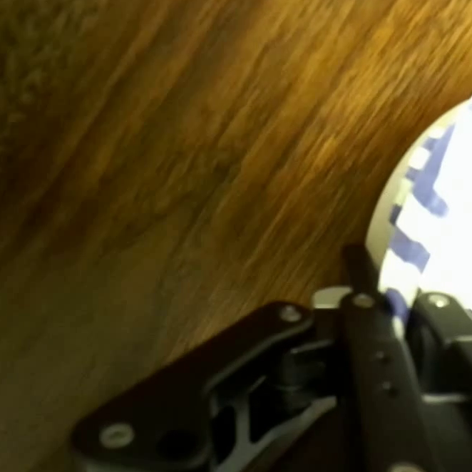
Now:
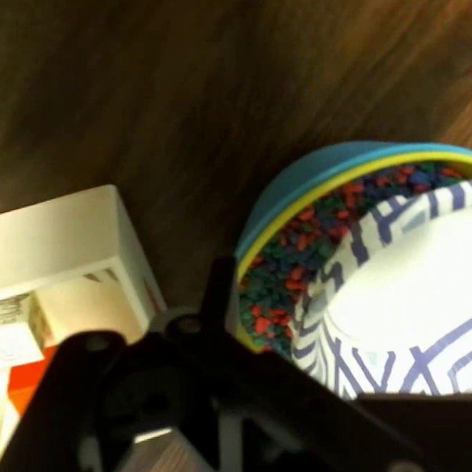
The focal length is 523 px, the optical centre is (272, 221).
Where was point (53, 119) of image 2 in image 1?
out of view
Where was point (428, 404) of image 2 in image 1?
on the gripper
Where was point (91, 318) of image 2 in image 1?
out of view
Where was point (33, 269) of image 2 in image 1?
out of view
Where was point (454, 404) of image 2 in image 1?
on the gripper
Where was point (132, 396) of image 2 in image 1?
on the gripper
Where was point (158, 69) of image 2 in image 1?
out of view
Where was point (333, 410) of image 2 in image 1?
on the gripper
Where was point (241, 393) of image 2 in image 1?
on the gripper
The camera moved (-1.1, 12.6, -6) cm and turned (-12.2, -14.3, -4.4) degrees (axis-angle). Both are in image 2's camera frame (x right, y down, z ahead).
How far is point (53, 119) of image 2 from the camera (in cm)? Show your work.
Same point in image 1: out of view, so can't triangulate
Depth by eye ~ 24.3 cm
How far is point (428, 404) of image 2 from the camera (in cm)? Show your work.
Same point in image 1: it moves with the camera, so can't triangulate
Depth by eye ~ 9.4 cm
